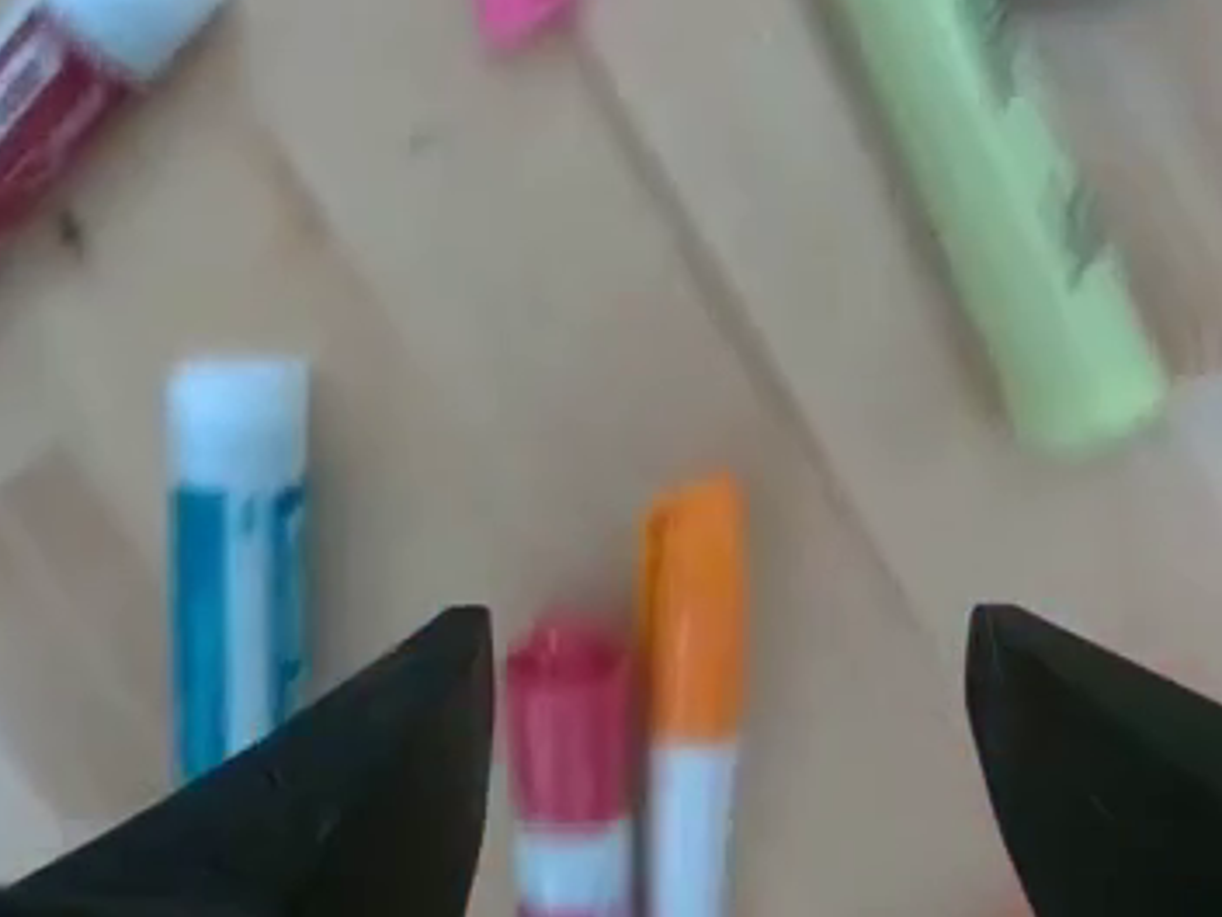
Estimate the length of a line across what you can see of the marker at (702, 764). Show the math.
Actual size ≈ 1.3 cm
Edges: (647, 764), (737, 764)
Size in pixels = 737 - 647 = 90 px
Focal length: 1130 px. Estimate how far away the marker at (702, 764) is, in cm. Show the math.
Depth = focal length · actual size / size in pixels = 1130 · 1.3 / 90 = 16.3 cm
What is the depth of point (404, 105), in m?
0.153
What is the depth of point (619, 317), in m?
0.156
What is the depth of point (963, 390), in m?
0.153
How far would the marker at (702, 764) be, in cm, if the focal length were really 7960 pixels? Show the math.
Depth = focal length · actual size / size in pixels = 7960 · 1.3 / 90 = 115.0 cm
